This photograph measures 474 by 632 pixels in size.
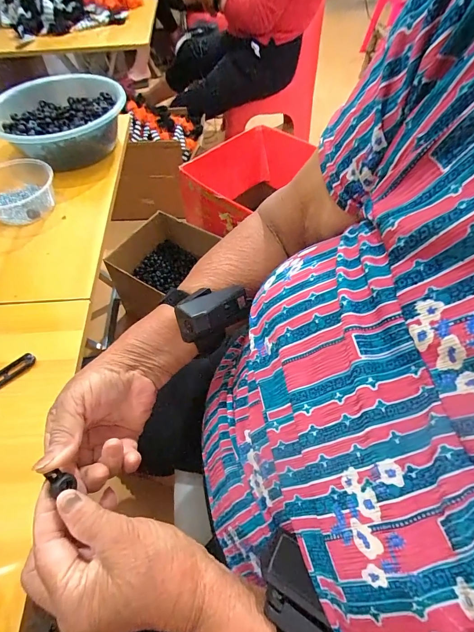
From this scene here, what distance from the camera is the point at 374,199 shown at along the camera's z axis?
191mm

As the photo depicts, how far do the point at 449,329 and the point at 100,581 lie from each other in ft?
0.761

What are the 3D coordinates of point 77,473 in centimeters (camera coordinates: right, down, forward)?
(-12.5, 12.5, 23.5)

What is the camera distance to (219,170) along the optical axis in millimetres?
1092

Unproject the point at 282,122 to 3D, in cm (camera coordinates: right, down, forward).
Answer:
(23.1, -102.2, 182.3)

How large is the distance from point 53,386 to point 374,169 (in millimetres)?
409

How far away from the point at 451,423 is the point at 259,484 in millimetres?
151

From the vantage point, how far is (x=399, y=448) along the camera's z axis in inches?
5.96

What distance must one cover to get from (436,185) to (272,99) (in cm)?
158.2

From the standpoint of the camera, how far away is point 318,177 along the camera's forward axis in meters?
0.252

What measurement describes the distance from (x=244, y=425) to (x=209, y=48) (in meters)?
1.816

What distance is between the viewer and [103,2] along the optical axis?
1.214 meters

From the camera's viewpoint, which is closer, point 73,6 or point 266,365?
point 266,365

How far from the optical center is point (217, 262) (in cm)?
31.7

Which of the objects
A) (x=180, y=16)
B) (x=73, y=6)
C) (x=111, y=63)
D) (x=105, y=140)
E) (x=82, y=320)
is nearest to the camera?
(x=82, y=320)

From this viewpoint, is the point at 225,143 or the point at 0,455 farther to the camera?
the point at 225,143

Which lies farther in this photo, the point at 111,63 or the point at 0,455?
the point at 111,63

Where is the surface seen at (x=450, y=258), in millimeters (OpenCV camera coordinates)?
(91, -23, 147)

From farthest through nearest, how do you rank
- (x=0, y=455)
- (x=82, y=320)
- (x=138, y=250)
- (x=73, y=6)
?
(x=73, y=6) > (x=138, y=250) > (x=82, y=320) > (x=0, y=455)

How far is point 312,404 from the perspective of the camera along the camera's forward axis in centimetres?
19.1

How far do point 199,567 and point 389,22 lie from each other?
2.841m

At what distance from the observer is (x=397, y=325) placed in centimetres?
16.4

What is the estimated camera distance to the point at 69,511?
20.0 cm
